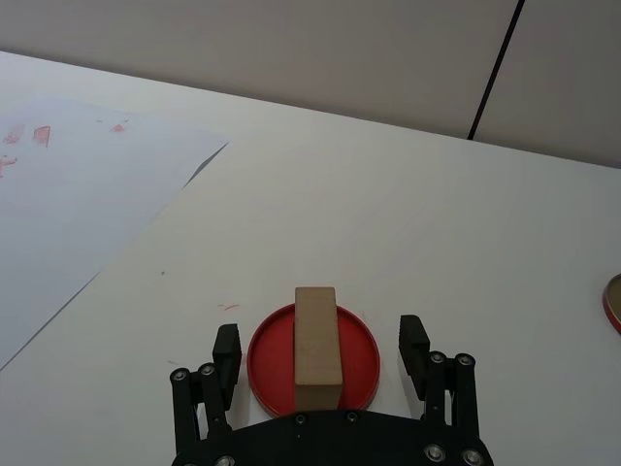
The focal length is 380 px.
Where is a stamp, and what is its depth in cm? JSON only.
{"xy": [319, 335], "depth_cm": 15.8}
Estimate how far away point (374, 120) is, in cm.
36.6
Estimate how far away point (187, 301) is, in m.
0.217
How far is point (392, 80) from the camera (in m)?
0.335
